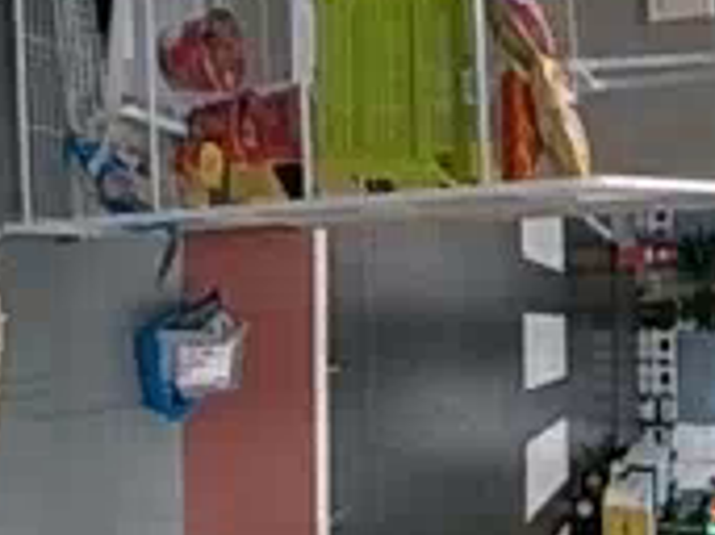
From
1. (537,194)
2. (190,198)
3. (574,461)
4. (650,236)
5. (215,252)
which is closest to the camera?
(537,194)

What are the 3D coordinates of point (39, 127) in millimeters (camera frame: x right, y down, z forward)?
(-612, -269, 1693)

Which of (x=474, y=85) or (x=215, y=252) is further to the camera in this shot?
(x=215, y=252)

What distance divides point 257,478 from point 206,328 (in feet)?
2.341

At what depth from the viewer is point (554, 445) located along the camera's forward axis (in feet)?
24.908

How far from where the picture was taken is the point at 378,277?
3.756 m

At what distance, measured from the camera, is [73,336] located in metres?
1.850

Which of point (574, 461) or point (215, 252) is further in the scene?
point (574, 461)

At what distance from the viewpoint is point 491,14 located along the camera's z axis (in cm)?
136.3

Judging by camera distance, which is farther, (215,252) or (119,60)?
(215,252)

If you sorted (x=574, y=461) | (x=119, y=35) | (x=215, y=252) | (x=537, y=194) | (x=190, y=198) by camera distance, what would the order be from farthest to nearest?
1. (x=574, y=461)
2. (x=215, y=252)
3. (x=119, y=35)
4. (x=190, y=198)
5. (x=537, y=194)

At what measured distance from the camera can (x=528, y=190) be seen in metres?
1.288

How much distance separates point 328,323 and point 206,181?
173.3 centimetres

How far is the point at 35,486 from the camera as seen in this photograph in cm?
172.0

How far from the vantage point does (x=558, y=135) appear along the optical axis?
4.223 feet

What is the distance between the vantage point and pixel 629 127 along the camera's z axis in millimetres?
1935

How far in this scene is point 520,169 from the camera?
132.2 centimetres

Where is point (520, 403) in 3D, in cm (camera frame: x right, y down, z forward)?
(111.1, 94.8, 642.3)

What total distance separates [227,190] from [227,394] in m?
1.035

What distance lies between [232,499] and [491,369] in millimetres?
3256

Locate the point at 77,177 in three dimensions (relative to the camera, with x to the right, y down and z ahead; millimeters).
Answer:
(-558, -178, 1754)

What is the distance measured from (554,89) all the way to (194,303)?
1304mm

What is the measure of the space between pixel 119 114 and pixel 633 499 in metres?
7.852
